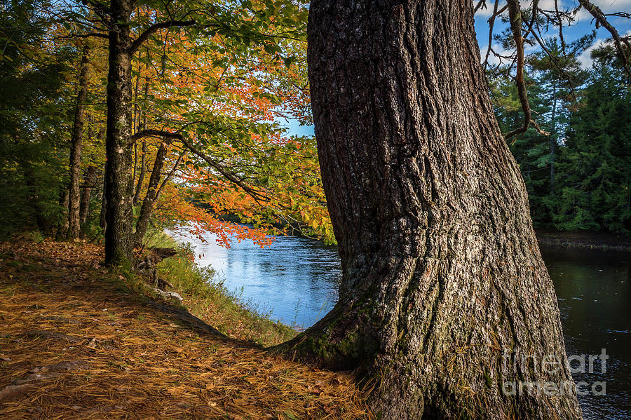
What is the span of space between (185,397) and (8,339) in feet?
3.70

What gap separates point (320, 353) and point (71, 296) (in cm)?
222

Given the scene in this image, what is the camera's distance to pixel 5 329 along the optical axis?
1.83 meters

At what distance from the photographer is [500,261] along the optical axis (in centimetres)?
162

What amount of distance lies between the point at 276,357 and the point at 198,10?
3398 mm

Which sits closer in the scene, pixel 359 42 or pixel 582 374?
pixel 359 42

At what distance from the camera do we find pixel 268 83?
583cm

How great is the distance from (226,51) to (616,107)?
99.3 ft

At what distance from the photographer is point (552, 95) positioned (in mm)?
26062

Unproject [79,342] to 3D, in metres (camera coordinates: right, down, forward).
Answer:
(-1.30, 0.73, 1.76)

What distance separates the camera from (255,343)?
213cm

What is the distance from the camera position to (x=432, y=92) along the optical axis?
162 centimetres

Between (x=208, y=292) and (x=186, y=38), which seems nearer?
(x=186, y=38)

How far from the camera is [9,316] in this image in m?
2.03

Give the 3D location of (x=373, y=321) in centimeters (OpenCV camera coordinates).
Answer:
(28, 55, 157)

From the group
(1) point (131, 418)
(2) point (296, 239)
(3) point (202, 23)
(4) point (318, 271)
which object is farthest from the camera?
(2) point (296, 239)

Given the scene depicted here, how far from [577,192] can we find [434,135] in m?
29.3

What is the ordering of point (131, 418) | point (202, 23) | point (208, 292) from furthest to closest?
point (208, 292)
point (202, 23)
point (131, 418)

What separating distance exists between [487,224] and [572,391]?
945mm

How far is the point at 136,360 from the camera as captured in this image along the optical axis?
166 cm

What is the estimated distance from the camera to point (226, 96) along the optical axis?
5.69 m

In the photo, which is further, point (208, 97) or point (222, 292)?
point (222, 292)

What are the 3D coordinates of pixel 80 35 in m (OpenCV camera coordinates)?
(-2.40, -1.79, 3.27)
